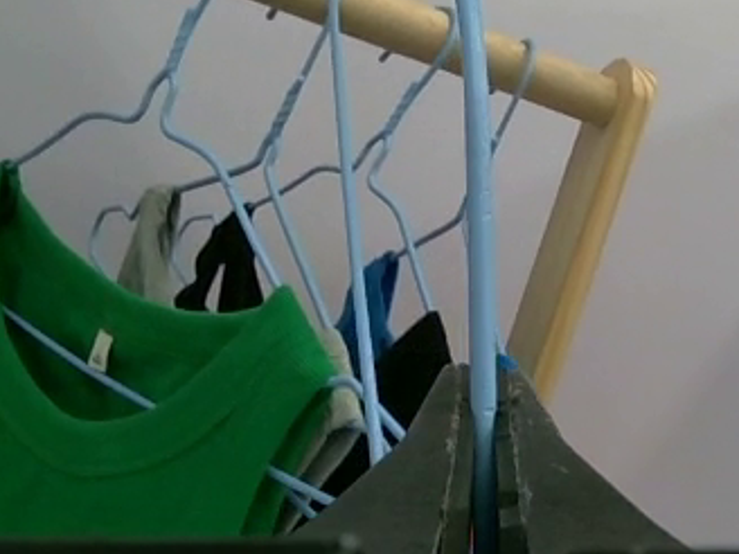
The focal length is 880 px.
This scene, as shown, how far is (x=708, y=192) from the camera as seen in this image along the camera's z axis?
2.967 ft

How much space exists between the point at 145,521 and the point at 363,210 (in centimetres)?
46.2

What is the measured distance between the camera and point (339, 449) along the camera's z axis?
1.191ft

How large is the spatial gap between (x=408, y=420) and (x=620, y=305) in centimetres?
58.4

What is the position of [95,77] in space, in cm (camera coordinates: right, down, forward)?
(-21.1, -15.6, 72.4)

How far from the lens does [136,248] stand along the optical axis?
1.652 feet

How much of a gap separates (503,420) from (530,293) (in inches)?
16.26

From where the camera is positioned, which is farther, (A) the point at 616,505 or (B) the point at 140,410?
(B) the point at 140,410

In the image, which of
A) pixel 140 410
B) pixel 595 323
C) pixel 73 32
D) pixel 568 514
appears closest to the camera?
pixel 568 514

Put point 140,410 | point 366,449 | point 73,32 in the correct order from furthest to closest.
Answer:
point 73,32
point 140,410
point 366,449

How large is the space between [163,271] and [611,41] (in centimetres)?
54.2

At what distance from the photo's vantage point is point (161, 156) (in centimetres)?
74.7

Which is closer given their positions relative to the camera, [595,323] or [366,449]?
[366,449]

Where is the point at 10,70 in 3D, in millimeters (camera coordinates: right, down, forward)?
(-268, -156, 707)

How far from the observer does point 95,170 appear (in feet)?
2.416

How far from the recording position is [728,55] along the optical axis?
882 mm

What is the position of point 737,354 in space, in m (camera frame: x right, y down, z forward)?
(0.420, 0.089, 0.954)

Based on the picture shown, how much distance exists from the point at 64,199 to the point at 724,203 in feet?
2.129

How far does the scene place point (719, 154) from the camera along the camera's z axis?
90.0 centimetres

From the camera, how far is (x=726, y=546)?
1002mm

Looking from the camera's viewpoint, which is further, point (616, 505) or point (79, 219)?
point (79, 219)

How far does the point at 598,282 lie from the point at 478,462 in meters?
0.814

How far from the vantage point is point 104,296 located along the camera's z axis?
1.437 ft
